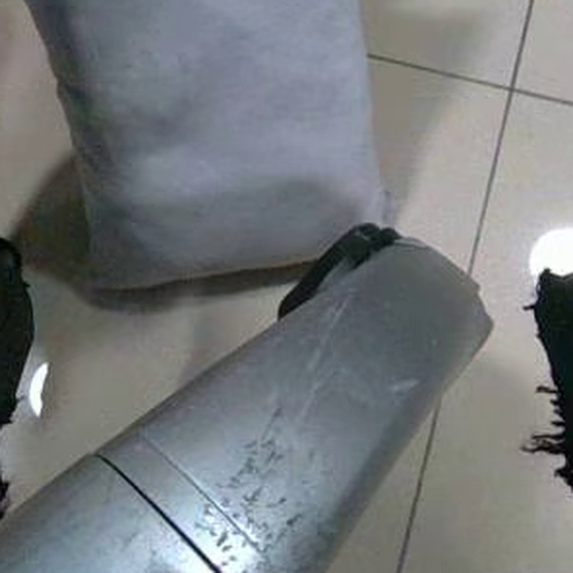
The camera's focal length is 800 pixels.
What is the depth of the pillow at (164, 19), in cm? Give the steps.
Physical size ≈ 20.5 cm
Edges: (37, 26), (360, 10)
Apparent size = √((360 − 37)² + (26 − 10)²) = 323 px
Depth = focal length × physical size / apparent size = 800 × 20.5 / 323 = 50.8 cm
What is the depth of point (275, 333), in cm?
27.0
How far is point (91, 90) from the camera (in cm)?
50.8
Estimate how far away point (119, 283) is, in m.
0.668
